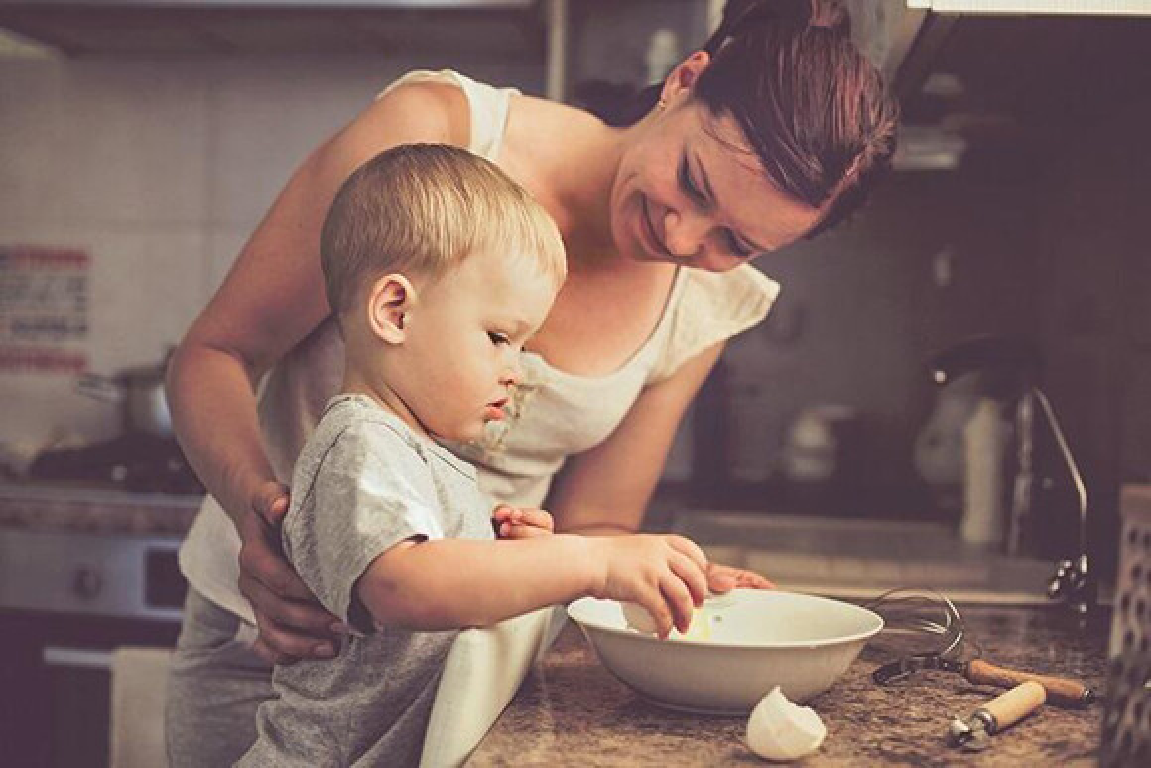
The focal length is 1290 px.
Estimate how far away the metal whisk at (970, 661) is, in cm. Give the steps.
Edges: (873, 671), (1095, 698)
Physical span ~ 16.9 cm
Span in pixels = sqrt((1095 - 873)**2 + (698 - 671)**2) = 224 px
Depth = focal length * physical span / span in pixels = 1290 * 16.9 / 224 = 97.3 cm
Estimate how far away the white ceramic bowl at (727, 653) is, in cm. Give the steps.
Edges: (586, 641), (884, 623)
Physical span ~ 17.0 cm
Span in pixels = sqrt((884 - 586)**2 + (641 - 623)**2) = 299 px
Depth = focal length * physical span / span in pixels = 1290 * 17.0 / 299 = 73.3 cm
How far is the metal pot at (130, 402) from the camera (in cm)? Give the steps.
Edges: (77, 391), (164, 392)
Physical span ~ 15.0 cm
Span in pixels = sqrt((164 - 77)**2 + (392 - 391)**2) = 87 px
Depth = focal length * physical span / span in pixels = 1290 * 15.0 / 87 = 222.4 cm
